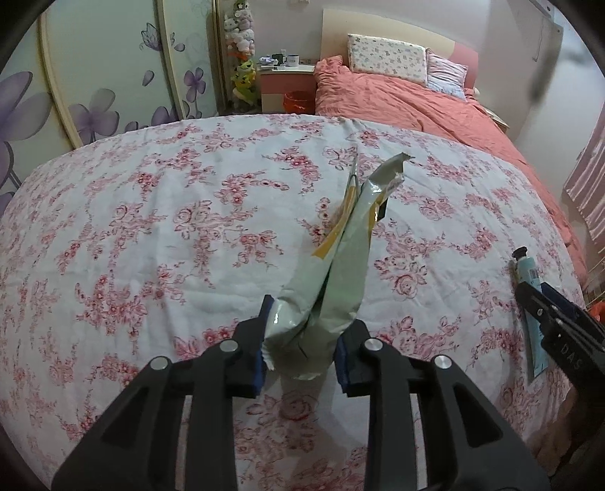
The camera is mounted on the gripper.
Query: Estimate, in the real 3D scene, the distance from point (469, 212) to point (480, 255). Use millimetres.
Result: 51 millimetres
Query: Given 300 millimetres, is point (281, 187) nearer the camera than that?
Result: yes
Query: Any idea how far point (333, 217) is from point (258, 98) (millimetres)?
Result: 1909 millimetres
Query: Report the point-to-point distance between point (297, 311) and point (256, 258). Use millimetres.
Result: 70 millimetres
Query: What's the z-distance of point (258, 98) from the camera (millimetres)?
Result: 1607 millimetres
